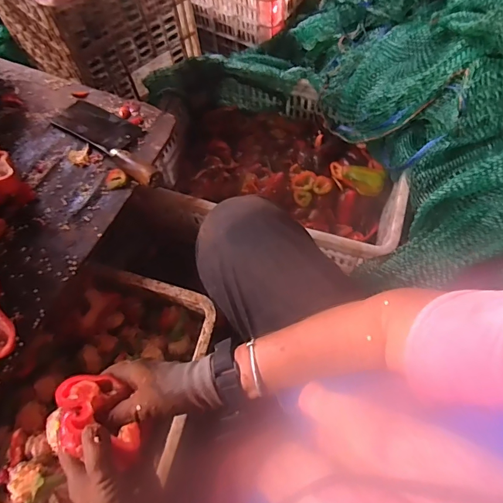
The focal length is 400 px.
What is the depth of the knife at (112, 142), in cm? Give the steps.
Opposite edges: (62, 110), (160, 177)
Actual size parallel to the image plane ≈ 19.5 cm
Size in the image = √((160 − 62)² + (177 − 110)²) = 119 px
Distance from the camera = focal length × actual size ÷ size in the image = 400 × 19.5 ÷ 119 = 65.5 cm
